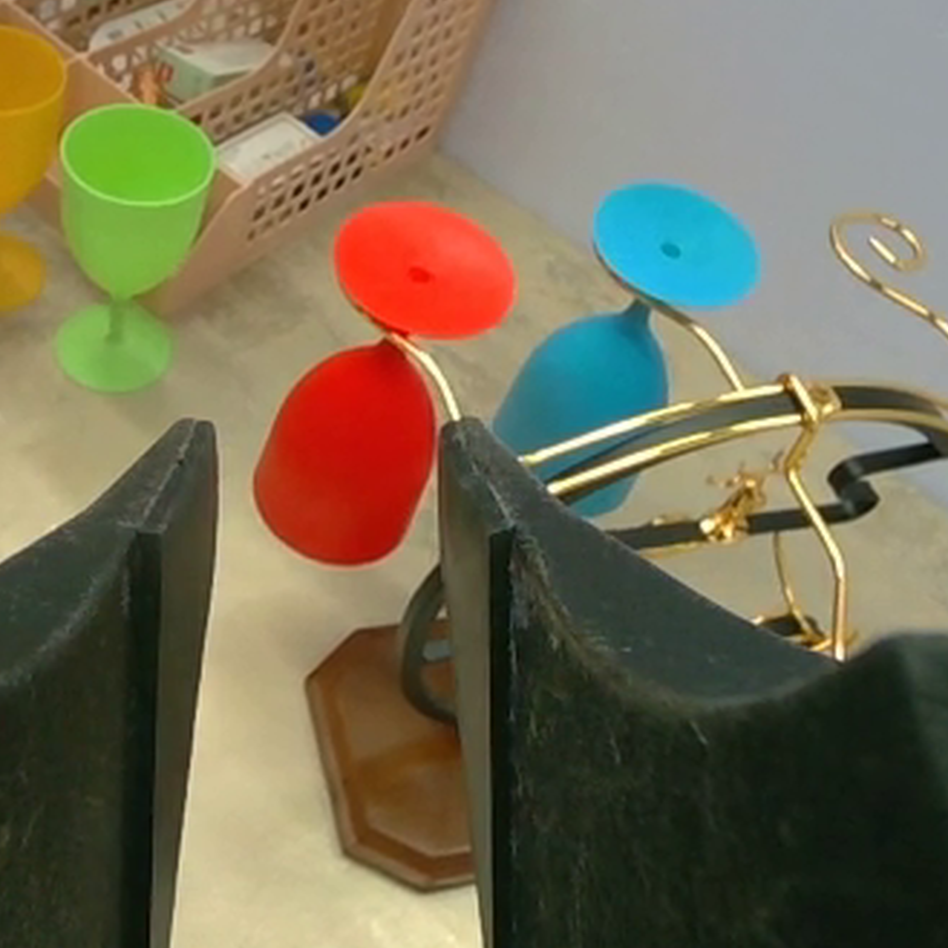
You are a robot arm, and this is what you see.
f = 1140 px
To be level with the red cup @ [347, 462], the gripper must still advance 18.8 centimeters.
